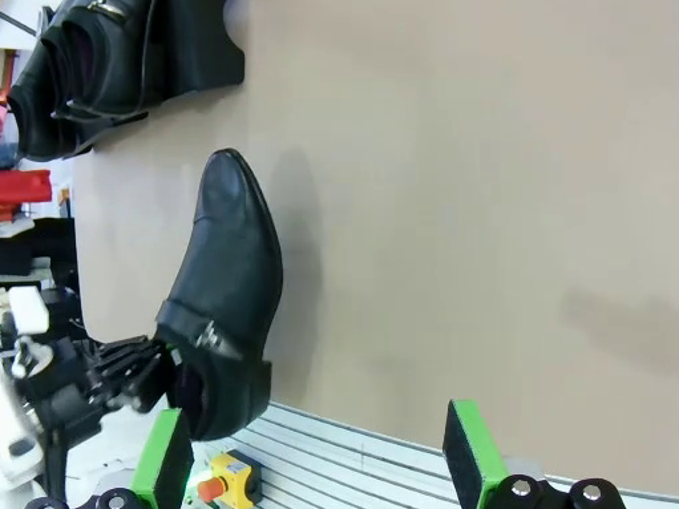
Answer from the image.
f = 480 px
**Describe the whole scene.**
A black shoe with a buckled strap is held by a dark robotic gripper at the left, over a plain beige surface, with more black shoes in the upper left corner. Two green and black gripper fingers reach in from the bottom edge. Between them are a white ridged surface and a yellow box with a red button.

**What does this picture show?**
It shows a robot workspace where a dark gripper is holding a black buckled shoe, with other black shoes nearby.

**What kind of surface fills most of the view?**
A plain beige surface

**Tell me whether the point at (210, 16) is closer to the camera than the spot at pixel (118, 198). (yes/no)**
yes

